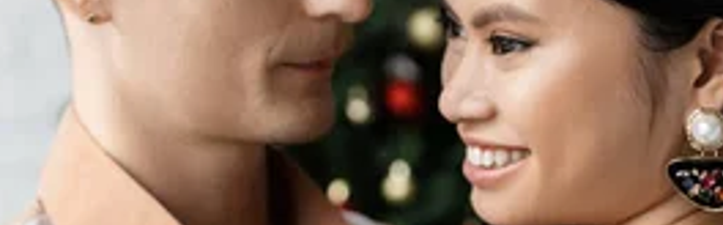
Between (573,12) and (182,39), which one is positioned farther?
(182,39)

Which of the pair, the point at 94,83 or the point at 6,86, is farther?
the point at 6,86

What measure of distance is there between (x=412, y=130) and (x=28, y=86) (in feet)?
4.08

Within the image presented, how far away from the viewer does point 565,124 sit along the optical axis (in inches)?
59.3

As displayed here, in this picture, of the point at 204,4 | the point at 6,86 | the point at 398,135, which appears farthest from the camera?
the point at 6,86

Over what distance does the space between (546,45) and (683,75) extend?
0.11 m

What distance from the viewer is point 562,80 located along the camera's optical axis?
1488 millimetres

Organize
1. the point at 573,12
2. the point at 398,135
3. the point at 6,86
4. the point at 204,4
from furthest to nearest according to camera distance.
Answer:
the point at 6,86, the point at 398,135, the point at 204,4, the point at 573,12

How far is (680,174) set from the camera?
151 centimetres

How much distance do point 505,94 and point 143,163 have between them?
461mm

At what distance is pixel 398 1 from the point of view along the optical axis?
2704mm

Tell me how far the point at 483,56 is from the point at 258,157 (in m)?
0.46

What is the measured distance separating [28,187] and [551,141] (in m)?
2.46

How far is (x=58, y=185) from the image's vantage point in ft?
6.01

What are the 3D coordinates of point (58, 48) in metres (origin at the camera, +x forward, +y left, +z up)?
(3.76, 0.58, 0.12)

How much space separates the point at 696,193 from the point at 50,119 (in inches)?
95.2

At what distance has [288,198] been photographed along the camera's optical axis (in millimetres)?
2008

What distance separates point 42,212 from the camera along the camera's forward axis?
1.83m

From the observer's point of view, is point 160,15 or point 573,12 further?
point 160,15

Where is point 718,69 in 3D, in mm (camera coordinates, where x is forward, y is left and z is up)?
(1501, -272, 32)

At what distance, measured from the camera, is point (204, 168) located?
187cm

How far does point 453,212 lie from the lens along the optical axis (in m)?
2.72

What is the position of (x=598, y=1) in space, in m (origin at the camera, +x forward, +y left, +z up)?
(1.46, -0.18, 0.08)
